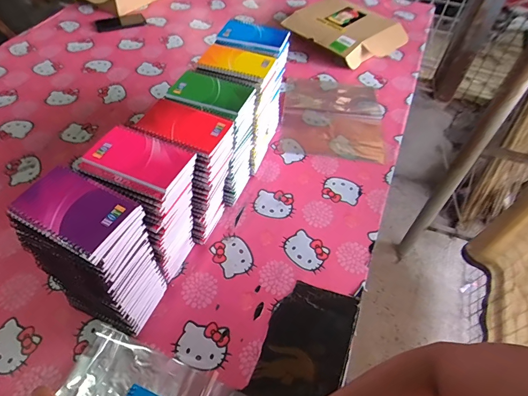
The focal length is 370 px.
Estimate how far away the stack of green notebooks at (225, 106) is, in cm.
70.8
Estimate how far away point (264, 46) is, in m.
0.77
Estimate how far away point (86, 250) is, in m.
0.47
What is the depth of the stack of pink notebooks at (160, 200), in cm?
58.5
